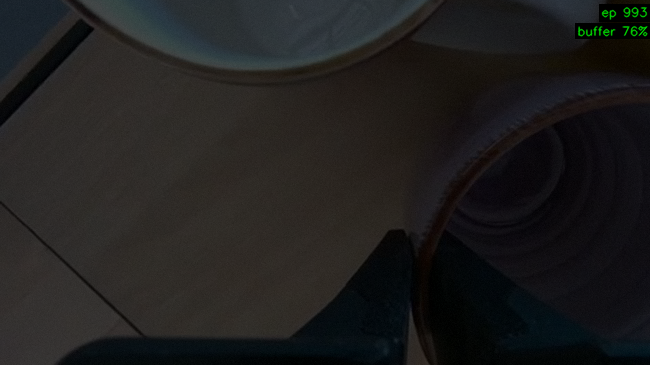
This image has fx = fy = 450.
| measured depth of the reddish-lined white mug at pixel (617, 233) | 0.143m |
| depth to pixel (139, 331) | 0.221m |
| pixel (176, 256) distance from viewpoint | 0.214m |
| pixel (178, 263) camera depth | 0.214m |
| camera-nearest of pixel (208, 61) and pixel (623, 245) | Pixel (208, 61) |
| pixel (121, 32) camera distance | 0.082m |
